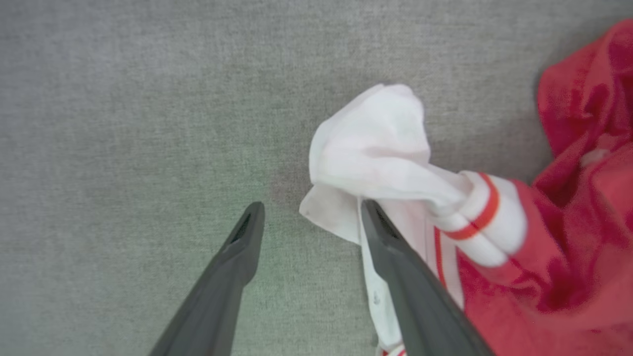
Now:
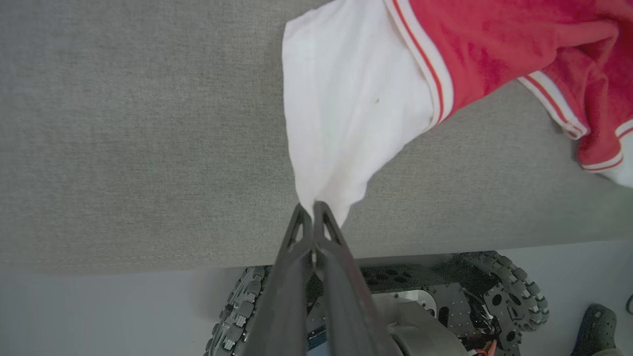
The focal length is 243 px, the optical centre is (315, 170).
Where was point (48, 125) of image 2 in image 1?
out of view
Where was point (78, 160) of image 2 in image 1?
out of view
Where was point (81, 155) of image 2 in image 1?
out of view
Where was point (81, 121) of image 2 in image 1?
out of view
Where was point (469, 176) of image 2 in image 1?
out of view
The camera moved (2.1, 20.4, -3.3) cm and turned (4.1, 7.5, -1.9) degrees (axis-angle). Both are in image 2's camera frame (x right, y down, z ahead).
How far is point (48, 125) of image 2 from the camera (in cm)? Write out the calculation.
Same point in image 1: out of view, so can't triangulate
Depth ≈ 15.2 cm
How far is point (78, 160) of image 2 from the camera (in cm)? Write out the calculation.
Same point in image 1: out of view, so can't triangulate
Depth ≈ 16.1 cm
